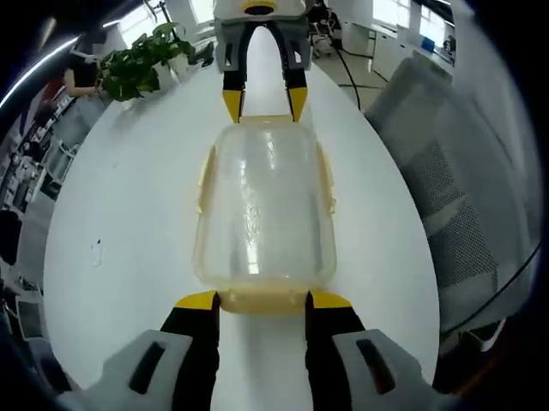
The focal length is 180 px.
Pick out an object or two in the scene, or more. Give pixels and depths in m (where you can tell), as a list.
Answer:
- white table [129,214]: 0.266 m
- clear plastic container [262,205]
- potted plant [137,64]
- grey mesh office chair [455,171]

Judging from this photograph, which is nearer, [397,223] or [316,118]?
[397,223]

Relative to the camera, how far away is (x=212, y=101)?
0.379 m

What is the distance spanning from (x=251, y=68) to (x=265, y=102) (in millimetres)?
251

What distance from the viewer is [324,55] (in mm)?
2201

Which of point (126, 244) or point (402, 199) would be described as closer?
point (402, 199)

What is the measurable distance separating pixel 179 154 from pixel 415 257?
42.3 centimetres

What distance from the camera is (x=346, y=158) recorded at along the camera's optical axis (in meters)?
0.254

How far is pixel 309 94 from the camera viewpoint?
34.1 centimetres

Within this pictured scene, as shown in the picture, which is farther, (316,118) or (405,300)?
(316,118)

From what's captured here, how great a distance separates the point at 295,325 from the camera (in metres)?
0.169

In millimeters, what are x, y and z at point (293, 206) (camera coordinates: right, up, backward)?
(18, 0, -142)

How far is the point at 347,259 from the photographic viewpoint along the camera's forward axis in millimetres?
193

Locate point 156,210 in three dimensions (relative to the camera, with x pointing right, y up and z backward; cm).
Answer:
(-18.9, -0.5, -25.9)

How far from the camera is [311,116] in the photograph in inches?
11.96

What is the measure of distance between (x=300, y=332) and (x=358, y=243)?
12.5 cm

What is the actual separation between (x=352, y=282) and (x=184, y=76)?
0.775 metres

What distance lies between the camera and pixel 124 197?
0.287 m
